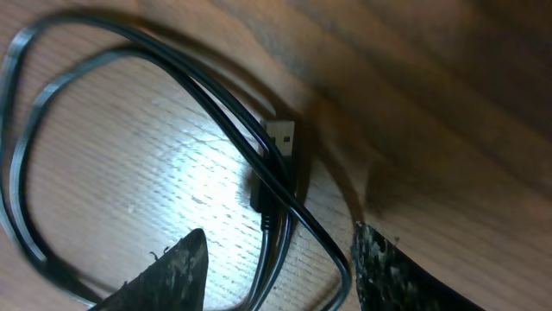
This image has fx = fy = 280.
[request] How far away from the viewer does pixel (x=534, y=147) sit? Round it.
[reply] About 9 cm.
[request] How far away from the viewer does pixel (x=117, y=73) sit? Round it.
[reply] About 11 cm.
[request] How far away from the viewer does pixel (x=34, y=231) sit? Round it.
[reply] About 14 cm.
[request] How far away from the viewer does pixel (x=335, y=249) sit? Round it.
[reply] About 11 cm.
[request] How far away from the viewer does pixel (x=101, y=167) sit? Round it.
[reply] About 12 cm.
